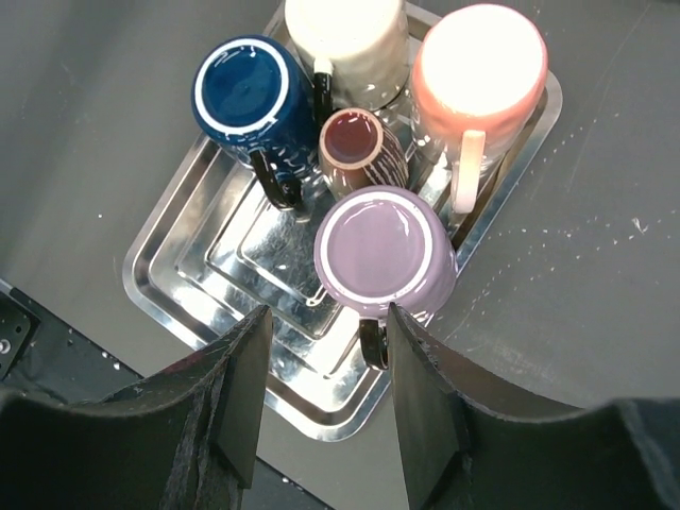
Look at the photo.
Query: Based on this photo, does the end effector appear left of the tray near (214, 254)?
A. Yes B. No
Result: B
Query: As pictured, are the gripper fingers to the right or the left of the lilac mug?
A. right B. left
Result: B
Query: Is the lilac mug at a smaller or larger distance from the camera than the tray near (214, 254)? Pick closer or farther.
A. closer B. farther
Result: A
